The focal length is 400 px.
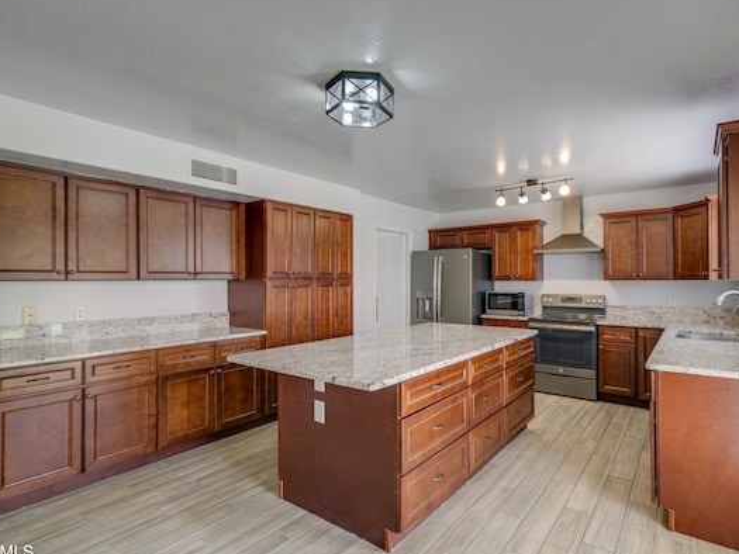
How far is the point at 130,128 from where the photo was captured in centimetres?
305

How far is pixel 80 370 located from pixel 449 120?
3.00 metres

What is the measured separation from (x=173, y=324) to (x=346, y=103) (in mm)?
2583

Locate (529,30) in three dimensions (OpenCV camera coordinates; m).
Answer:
(0.72, -1.11, 1.78)

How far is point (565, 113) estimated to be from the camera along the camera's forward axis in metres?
2.68

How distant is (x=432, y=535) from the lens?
215 cm

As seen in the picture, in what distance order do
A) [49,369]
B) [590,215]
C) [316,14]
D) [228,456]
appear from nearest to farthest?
[316,14]
[49,369]
[228,456]
[590,215]

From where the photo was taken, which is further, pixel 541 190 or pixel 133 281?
pixel 541 190

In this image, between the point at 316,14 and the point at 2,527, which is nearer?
the point at 316,14

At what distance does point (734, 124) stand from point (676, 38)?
62 centimetres

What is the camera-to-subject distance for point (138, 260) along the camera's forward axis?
322 cm

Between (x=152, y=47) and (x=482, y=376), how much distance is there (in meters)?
2.71

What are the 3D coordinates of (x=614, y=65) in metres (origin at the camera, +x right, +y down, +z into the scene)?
(1.29, -1.11, 2.06)

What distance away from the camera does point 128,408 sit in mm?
2906

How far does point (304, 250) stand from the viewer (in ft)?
13.4

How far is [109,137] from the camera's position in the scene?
2.96 meters

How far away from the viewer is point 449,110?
2.65m

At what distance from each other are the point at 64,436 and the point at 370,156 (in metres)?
3.09

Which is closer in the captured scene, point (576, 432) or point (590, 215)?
point (576, 432)

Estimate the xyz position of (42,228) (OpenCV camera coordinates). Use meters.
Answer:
(-2.16, -0.32, 2.73)

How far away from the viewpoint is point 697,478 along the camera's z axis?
6.73 ft

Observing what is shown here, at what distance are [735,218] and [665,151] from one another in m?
1.68

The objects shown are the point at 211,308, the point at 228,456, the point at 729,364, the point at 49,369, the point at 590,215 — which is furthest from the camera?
the point at 590,215
